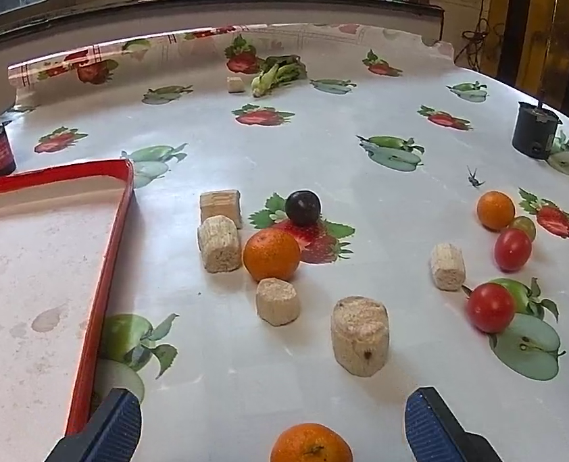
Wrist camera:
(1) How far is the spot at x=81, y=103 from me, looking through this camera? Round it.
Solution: I'd say 60 cm.
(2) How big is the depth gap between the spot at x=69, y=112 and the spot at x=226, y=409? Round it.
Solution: Just about 38 cm.
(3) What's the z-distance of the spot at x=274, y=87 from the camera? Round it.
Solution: Around 63 cm.
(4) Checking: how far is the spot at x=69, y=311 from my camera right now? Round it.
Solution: Approximately 24 cm.
